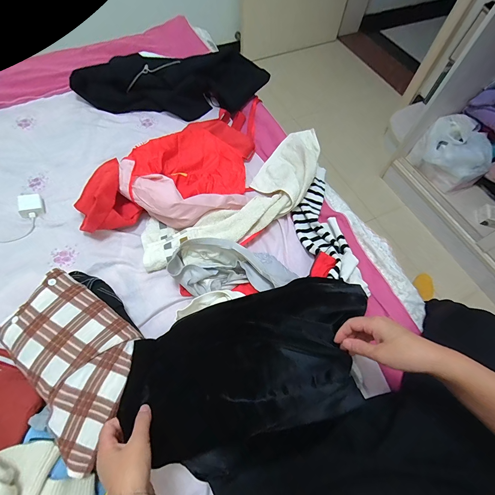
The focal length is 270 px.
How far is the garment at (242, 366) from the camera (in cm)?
43.9
